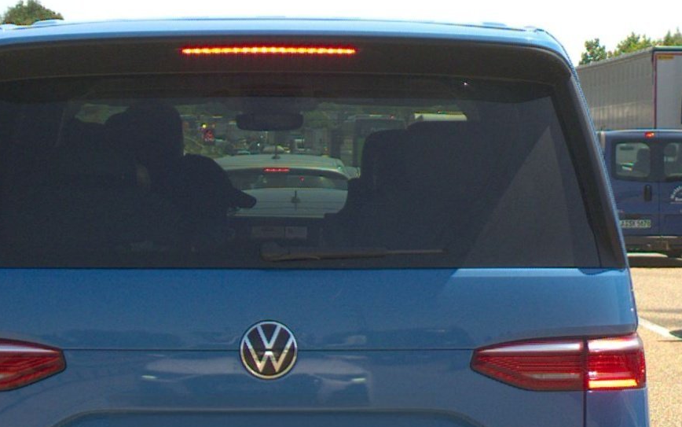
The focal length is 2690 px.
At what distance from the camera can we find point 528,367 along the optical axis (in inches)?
241

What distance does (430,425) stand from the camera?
6.09 m

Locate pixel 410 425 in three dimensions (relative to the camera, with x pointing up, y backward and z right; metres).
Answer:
(-0.48, -6.10, 0.16)

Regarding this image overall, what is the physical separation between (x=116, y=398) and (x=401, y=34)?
1.20 metres

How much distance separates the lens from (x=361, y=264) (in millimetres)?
6632

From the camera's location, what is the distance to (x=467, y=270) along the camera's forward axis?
6.12 m

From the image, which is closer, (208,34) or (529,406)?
(529,406)

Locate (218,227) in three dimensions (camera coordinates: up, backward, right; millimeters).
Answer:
(-33, -6229, -284)

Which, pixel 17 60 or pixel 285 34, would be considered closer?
pixel 17 60

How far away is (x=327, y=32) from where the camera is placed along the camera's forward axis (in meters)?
6.65

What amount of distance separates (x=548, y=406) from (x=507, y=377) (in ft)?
0.41

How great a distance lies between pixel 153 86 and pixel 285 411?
2.61 feet

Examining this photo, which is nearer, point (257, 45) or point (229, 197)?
point (257, 45)

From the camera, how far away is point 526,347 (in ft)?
20.0

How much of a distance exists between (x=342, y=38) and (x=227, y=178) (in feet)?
1.49

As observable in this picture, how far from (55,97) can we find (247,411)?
85 cm

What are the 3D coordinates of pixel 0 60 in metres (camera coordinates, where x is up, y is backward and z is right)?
(0.34, -6.10, -0.77)

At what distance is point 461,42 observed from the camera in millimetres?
6379

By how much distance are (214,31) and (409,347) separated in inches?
42.3

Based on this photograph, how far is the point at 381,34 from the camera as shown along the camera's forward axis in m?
6.60

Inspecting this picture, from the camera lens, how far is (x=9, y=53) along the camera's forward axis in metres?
6.21
